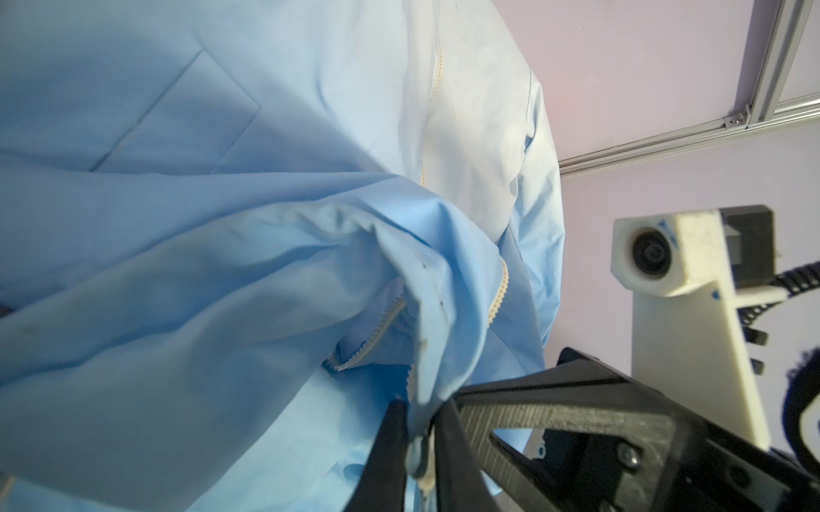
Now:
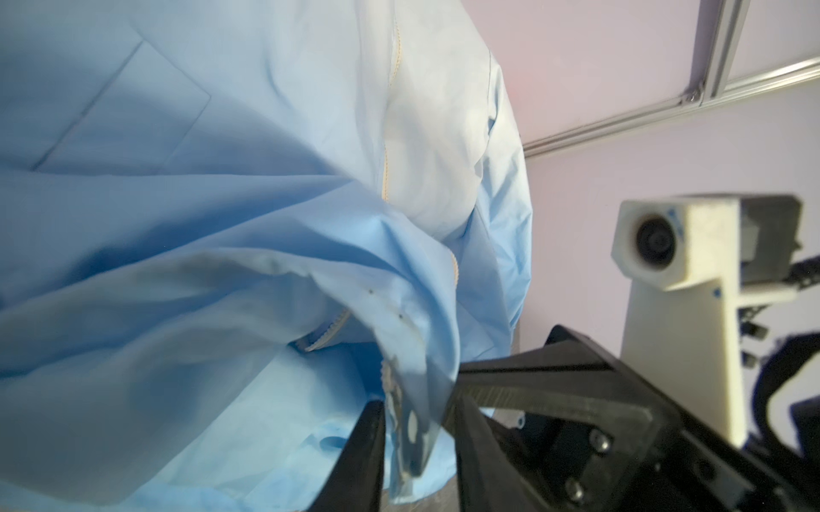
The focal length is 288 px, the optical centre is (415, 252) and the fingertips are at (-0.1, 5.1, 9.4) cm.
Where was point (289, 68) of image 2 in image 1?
[338, 80]
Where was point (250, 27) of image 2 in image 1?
[305, 39]
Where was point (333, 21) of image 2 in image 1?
[382, 35]
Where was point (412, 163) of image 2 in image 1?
[447, 180]
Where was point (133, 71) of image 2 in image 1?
[189, 78]
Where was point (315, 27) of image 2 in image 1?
[365, 41]
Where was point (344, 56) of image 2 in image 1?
[390, 70]
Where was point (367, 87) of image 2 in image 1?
[408, 102]
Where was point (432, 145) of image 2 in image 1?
[469, 161]
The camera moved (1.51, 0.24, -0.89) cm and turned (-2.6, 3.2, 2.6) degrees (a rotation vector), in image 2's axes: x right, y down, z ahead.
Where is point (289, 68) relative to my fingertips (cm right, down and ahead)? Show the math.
Match in image 1: (338, 80)
Lens distortion: small
Without the rotation = (338, 80) rotated by (2.6, -3.2, -2.6) degrees = (310, 63)
Shift in x = 310 − 289 = 21 px
Pixels from centre = 310 − 415 = -105 px
Depth = (focal length × move right − pixels from centre × move ahead) ÷ shift = (288 × 1.51 − (-105) × (-0.89)) ÷ 21 = (434.88 − 93.45) ÷ 21 = 341.43 ÷ 21 = 16.3 cm
Right of the camera ≈ -7.1 cm
Down from the camera ≈ -9.8 cm
Offset = (right, down, depth) − fingertips = (-7.1, -9.8, 16.3) − (-0.1, 5.1, 9.4) = (-7.0, -14.9, 6.9) cm
Between the fingers? no
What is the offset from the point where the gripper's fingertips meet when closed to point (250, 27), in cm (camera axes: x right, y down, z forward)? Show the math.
Match in image 1: (305, 39)
Lens distortion: small
Without the rotation = (305, 39) rotated by (2.6, -3.2, -2.6) degrees = (271, 18)
Shift in x = 271 − 250 = 21 px
Pixels from centre = 271 − 415 = -144 px
Depth = (focal length × move right − pixels from centre × move ahead) ÷ shift = (288 × 1.51 − (-144) × (-0.89)) ÷ 21 = (434.88 − 128.16) ÷ 21 = 306.72 ÷ 21 = 14.6 cm
Right of the camera ≈ -8.4 cm
Down from the camera ≈ -10.7 cm
Offset = (right, down, depth) − fingertips = (-8.4, -10.7, 14.6) − (-0.1, 5.1, 9.4) = (-8.3, -15.8, 5.2) cm
Between the fingers? no
